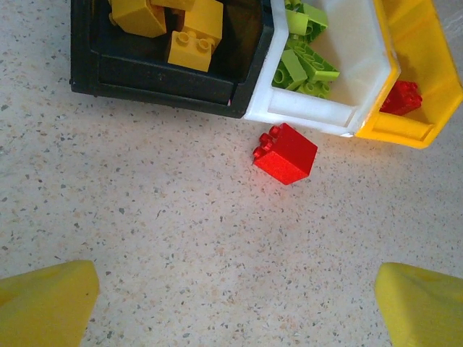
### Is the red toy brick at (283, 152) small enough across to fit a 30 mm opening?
no

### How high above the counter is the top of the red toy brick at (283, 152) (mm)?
32 mm

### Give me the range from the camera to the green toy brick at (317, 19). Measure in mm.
291 mm

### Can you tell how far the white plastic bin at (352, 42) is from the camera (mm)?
270 mm

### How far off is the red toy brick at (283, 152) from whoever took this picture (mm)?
224 mm

